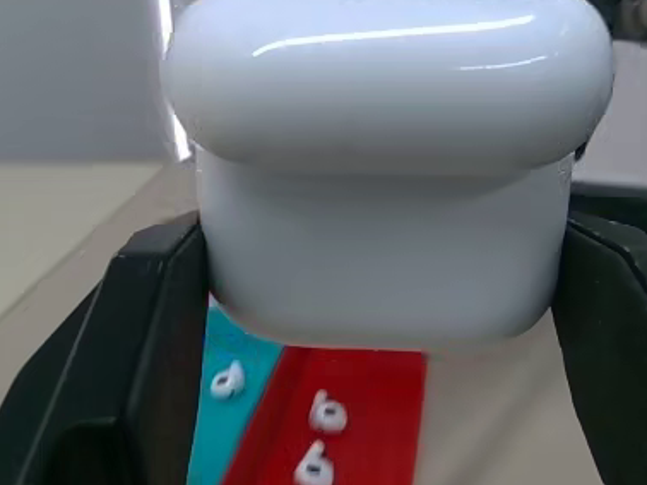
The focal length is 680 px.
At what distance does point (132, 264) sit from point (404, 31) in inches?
1.66

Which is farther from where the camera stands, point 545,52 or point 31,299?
point 31,299

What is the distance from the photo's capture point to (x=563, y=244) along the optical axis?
9.5cm

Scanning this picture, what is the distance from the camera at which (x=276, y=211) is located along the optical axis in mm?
88

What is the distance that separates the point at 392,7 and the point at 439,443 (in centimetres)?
27.3

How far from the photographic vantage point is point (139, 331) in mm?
69

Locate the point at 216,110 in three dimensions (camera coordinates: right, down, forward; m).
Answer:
(-0.012, -0.015, 0.076)

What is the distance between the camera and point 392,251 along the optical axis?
0.089 metres

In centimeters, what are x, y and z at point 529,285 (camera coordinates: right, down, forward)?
(2.7, 0.6, 9.0)

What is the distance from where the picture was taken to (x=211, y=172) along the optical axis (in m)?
0.088

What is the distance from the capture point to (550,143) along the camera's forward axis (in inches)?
2.96

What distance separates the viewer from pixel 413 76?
0.237ft

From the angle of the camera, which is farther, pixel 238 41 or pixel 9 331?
pixel 9 331

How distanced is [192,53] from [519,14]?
0.121 feet

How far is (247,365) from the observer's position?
379 mm

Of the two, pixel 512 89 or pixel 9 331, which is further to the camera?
pixel 9 331

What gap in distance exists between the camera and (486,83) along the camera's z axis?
0.235 ft

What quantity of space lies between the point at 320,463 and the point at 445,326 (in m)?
0.230

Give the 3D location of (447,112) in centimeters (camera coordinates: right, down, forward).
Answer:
(1.4, -1.4, 7.3)
